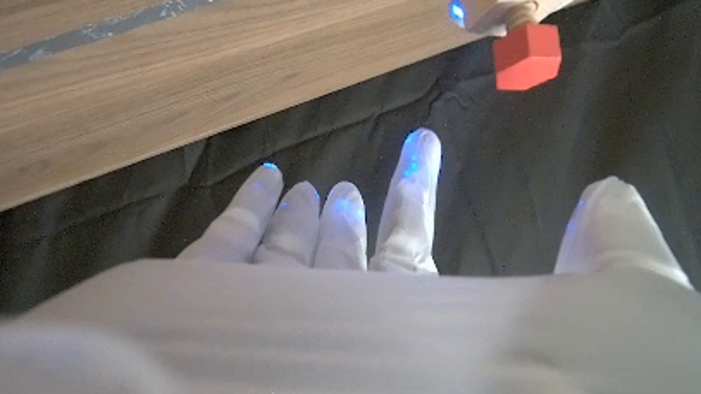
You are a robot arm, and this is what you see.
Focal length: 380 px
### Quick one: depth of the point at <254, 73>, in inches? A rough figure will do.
approx. 19 in

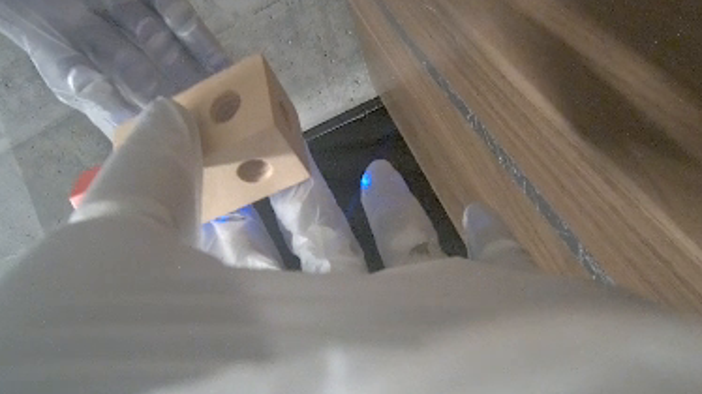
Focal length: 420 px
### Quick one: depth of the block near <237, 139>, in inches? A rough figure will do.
approx. 5 in

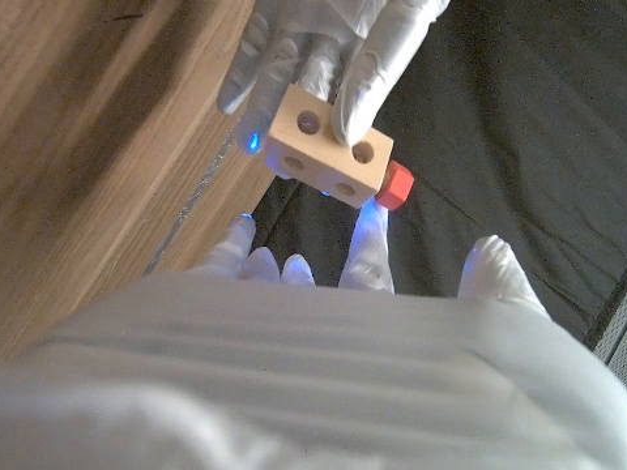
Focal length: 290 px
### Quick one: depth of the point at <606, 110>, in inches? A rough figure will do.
approx. 26 in

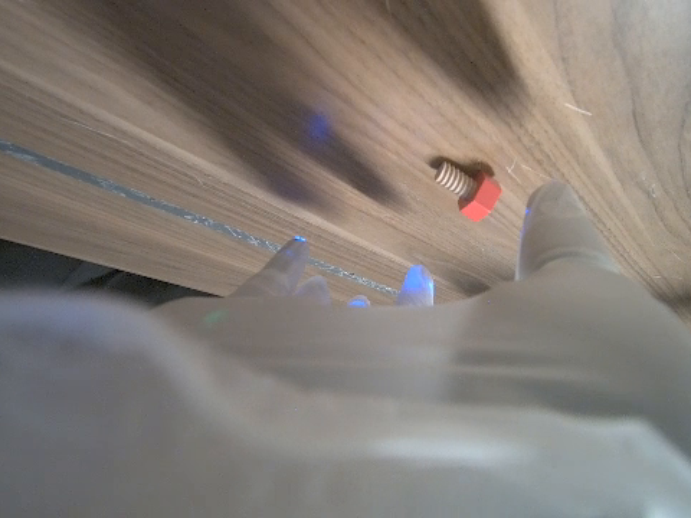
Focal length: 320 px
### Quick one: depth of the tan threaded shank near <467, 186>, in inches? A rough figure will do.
approx. 7 in

